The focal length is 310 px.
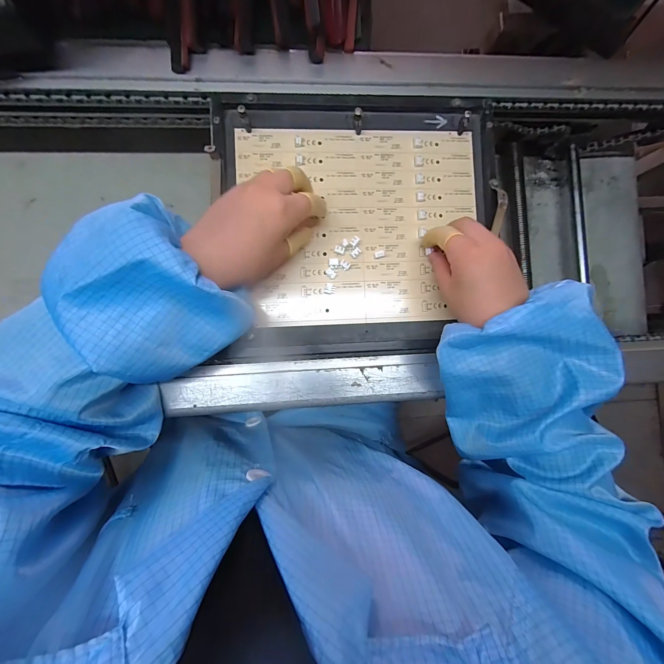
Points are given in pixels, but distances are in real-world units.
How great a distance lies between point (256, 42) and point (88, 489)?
443 millimetres

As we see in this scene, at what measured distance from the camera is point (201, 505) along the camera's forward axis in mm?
206

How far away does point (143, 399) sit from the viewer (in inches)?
11.07

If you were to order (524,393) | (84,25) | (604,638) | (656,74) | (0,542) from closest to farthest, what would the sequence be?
(0,542)
(604,638)
(524,393)
(84,25)
(656,74)

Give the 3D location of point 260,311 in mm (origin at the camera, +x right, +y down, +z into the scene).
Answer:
(-74, -22, 322)

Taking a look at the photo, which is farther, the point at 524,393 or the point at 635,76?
the point at 635,76

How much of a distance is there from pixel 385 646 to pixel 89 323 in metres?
0.256

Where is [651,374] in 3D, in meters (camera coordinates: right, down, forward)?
(0.365, 0.049, 0.356)

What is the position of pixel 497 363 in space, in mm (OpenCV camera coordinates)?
(142, 27, 267)

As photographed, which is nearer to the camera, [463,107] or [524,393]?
[524,393]

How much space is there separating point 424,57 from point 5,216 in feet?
1.818

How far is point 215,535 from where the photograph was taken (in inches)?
6.98

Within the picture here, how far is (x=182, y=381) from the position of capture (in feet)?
1.012

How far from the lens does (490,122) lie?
33.7 centimetres

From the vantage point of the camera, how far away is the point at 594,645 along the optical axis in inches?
7.46

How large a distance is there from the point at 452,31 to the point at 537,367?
1.610ft

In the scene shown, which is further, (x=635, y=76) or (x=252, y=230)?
(x=635, y=76)

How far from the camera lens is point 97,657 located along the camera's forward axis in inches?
5.29

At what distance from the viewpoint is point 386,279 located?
338 mm

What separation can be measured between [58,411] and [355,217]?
11.90 inches

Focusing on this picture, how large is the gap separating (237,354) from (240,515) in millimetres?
163

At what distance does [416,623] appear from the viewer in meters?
0.175

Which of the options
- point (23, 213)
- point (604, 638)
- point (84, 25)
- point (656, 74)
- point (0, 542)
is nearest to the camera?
point (0, 542)
